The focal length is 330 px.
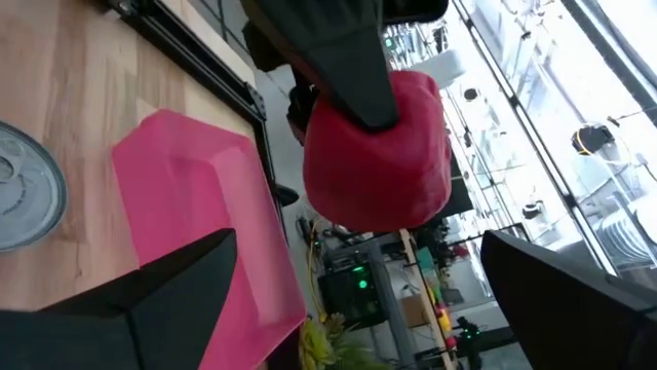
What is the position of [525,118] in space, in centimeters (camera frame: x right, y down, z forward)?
(226.6, -77.7, 383.6)

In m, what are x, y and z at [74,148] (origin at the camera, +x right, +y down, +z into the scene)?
(-0.220, -0.032, 0.286)

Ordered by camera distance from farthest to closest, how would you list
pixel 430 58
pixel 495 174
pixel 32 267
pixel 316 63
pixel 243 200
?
pixel 430 58 → pixel 495 174 → pixel 243 200 → pixel 32 267 → pixel 316 63

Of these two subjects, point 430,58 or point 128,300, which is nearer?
point 128,300

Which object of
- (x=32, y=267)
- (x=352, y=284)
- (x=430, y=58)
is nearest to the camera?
(x=32, y=267)

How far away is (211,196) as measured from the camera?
1.469ft

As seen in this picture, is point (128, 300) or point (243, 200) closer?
point (128, 300)

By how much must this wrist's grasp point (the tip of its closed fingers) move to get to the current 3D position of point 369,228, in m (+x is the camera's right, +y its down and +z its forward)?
(0.005, -0.002, 0.019)

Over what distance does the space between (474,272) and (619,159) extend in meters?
1.622

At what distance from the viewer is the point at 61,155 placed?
27.3 centimetres

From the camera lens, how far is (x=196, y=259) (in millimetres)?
81

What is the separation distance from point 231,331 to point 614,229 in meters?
3.881

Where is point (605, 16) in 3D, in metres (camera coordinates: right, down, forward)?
(2.331, -1.424, 2.802)

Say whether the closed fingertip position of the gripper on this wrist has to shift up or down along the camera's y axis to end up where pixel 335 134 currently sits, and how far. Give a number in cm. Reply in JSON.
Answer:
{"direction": "up", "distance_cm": 3.6}

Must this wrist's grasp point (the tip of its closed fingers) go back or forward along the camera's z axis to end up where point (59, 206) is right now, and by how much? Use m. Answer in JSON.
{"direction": "forward", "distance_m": 0.117}

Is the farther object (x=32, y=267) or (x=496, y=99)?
(x=496, y=99)

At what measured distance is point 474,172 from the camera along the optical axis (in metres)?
4.086

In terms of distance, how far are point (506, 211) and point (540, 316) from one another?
4.319 meters

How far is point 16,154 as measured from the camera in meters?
0.213

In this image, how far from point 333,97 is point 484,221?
168.13 inches

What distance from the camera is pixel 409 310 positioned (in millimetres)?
3114

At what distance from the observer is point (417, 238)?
10.640 feet

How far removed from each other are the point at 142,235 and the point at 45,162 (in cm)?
10.3

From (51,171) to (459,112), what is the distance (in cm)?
459.1

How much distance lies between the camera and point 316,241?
329.8cm

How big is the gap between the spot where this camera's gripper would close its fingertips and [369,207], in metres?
0.016

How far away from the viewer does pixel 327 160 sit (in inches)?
4.54
